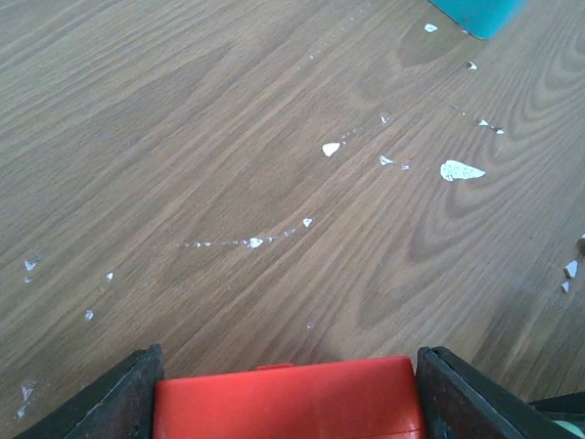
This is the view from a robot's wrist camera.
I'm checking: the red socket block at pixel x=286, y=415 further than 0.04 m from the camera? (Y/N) Y
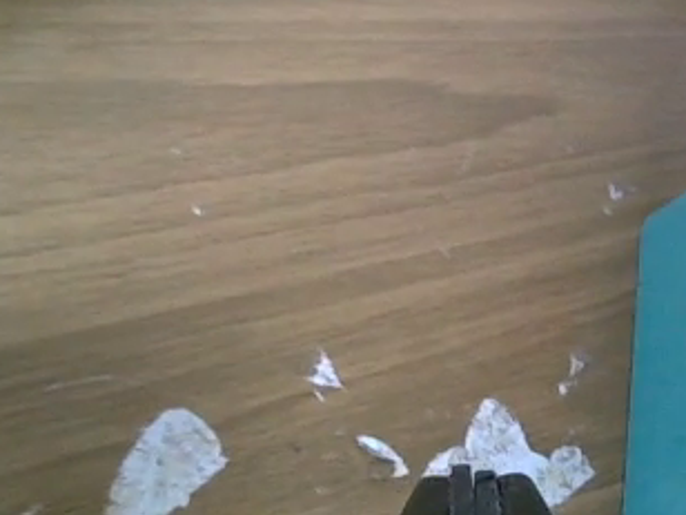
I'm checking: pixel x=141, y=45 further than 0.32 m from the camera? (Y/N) N
